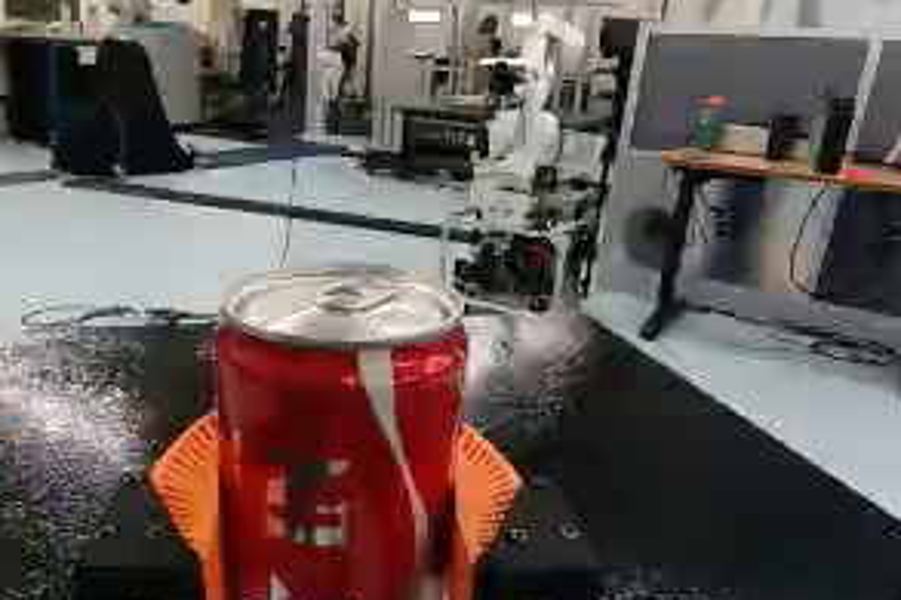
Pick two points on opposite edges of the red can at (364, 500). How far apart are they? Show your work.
Actual span ≈ 5.0 cm
Edge pixels: (219, 500), (450, 500)
Apparent span = 450 − 219 = 231 px
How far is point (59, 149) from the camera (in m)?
5.534
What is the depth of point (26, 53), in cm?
658.9
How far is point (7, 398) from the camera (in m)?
0.439
